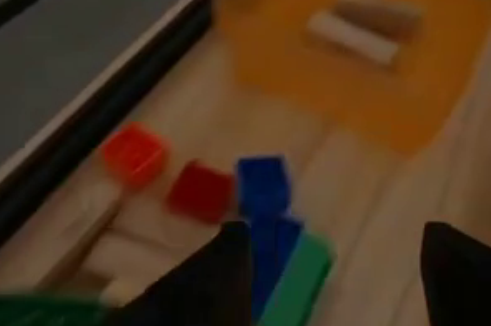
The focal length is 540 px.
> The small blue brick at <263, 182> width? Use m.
~0.031 meters.
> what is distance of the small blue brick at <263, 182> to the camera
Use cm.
~34.1 centimeters.
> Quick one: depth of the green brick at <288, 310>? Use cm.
~28.4 centimeters.
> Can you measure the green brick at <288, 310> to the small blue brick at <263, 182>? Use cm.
~8.8 centimeters.
